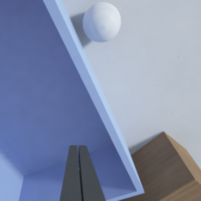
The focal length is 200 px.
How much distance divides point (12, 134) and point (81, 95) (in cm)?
11.2

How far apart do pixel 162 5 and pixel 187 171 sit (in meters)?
0.181

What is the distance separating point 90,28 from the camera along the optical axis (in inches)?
7.00

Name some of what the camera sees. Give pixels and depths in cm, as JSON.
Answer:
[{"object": "bin", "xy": [2, 99], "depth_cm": 22.9}, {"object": "block", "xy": [170, 173], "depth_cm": 25.3}, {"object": "ball", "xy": [101, 22], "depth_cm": 17.3}]

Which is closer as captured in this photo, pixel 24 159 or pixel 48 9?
pixel 48 9

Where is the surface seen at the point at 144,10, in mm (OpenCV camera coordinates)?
(44, -91, 208)

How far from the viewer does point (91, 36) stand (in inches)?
7.24

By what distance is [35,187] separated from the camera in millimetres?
277

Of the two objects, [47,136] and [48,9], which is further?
[47,136]

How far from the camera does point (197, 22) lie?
0.224 meters

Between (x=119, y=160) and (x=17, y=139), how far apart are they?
14.3 centimetres

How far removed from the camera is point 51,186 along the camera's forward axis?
0.268 meters

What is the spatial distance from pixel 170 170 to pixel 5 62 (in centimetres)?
23.3

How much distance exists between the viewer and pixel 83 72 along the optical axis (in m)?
0.143

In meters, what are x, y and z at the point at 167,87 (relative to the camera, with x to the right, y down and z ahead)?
(0.082, -0.016, 0.261)

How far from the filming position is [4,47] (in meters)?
0.198

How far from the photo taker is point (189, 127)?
11.85 inches
